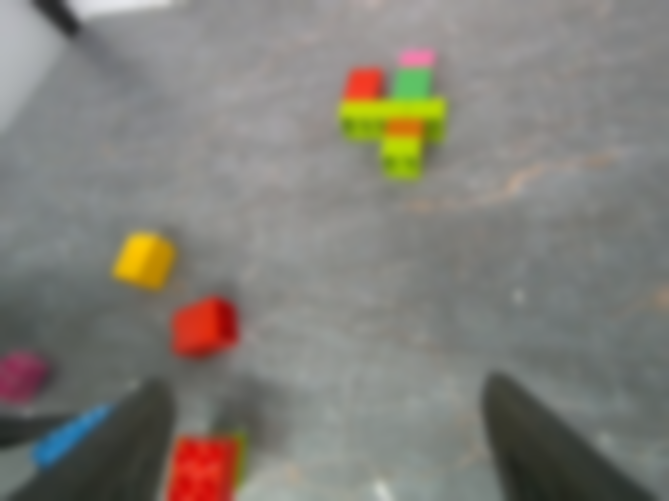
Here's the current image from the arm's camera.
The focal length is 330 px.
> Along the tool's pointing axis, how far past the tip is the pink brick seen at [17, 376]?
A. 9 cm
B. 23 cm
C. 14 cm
C.
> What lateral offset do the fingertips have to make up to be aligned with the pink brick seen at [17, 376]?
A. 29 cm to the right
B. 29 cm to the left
B.
